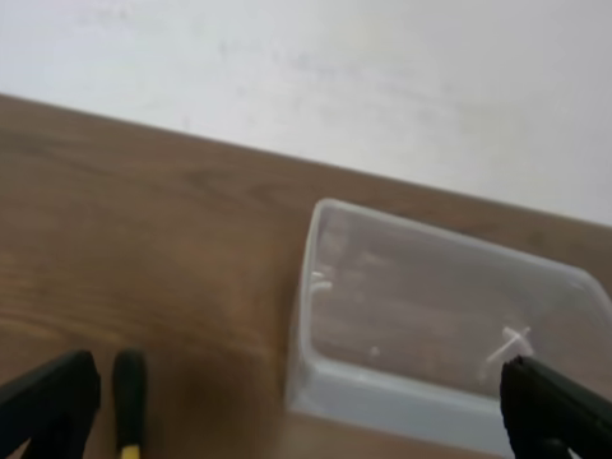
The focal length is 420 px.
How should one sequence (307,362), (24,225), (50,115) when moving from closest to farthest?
(307,362) < (24,225) < (50,115)

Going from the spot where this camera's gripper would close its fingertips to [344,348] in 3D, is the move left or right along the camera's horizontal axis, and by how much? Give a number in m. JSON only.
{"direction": "right", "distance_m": 0.040}

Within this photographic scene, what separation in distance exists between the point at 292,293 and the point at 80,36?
0.412m

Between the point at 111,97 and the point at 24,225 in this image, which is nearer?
the point at 24,225

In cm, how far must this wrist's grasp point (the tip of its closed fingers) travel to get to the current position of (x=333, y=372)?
19.2

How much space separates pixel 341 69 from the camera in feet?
1.775

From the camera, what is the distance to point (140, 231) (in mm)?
446

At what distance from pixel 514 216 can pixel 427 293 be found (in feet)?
1.011

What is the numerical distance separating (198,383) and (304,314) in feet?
0.386

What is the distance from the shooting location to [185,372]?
0.347 meters

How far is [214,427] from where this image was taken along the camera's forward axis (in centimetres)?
32.2

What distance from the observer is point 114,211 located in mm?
456

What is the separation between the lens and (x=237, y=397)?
13.56 inches

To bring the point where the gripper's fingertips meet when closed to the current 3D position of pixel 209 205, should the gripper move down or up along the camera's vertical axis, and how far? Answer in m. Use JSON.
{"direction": "up", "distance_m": 0.063}

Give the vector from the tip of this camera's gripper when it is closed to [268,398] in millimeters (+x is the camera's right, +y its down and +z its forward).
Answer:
(-30, 110, 255)

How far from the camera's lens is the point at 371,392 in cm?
28.7

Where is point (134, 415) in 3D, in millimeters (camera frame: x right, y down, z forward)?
(-126, 136, 300)

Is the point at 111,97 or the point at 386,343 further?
the point at 111,97

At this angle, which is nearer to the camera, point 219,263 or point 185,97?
point 219,263

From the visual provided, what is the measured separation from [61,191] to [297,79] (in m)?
0.318

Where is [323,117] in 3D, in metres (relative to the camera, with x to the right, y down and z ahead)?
(0.024, -0.158, 0.587)

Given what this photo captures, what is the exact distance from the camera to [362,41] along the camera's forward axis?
1.704ft

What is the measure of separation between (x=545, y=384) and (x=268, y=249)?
0.411 m

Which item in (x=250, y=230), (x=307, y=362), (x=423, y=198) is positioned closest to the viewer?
(x=307, y=362)

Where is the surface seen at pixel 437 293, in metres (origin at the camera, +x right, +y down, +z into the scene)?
(0.155, 0.076, 0.489)

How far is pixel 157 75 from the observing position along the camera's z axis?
0.542 meters

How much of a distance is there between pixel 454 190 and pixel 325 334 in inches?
15.23
